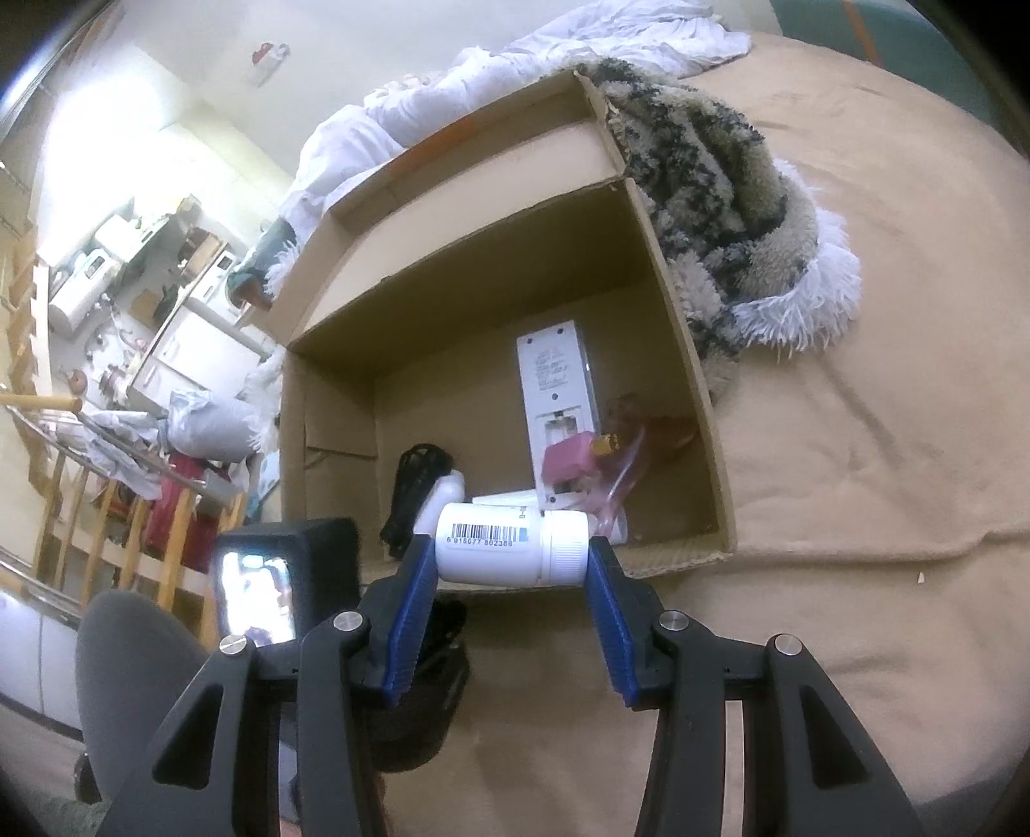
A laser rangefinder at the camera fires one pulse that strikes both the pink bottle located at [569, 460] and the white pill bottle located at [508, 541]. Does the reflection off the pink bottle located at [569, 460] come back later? Yes.
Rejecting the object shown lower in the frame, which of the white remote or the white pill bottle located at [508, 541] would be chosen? The white remote.
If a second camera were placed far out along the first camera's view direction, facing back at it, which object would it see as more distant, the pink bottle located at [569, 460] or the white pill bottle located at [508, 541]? The white pill bottle.
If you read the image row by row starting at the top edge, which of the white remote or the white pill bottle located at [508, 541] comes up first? The white remote.
